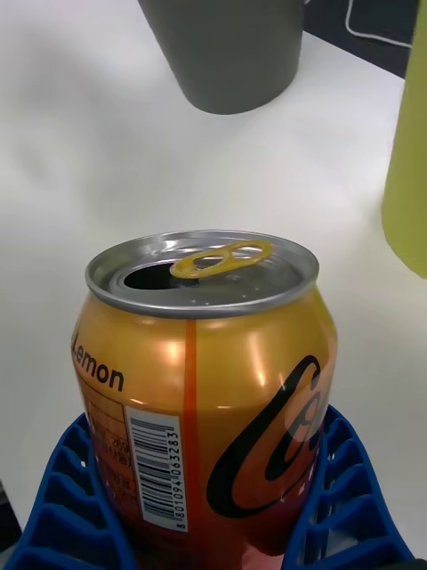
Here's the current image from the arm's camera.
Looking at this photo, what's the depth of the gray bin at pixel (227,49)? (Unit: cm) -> I'd say 35.3 cm.
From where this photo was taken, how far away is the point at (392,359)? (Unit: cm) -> Looks like 29.5 cm.
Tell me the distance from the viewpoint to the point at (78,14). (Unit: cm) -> That's 61.1 cm.
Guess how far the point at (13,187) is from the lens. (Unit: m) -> It's 0.486 m away.
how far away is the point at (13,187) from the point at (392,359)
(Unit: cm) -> Roughly 51.2 cm.
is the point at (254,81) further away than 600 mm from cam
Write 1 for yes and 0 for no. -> 0
